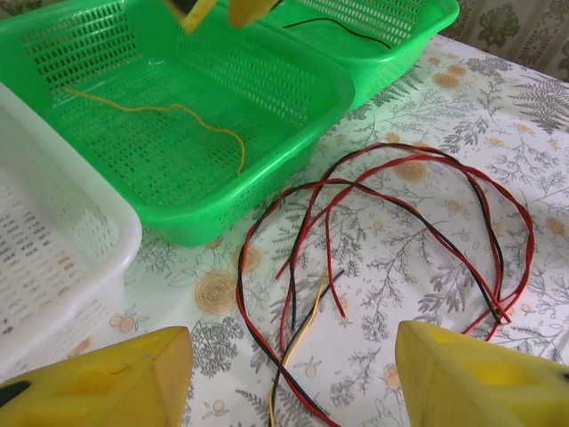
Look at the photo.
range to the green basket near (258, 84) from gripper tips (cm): 39.3
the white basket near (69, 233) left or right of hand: left
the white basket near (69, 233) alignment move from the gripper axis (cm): 20.6 left and 8.4 down
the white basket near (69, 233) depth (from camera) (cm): 32.1
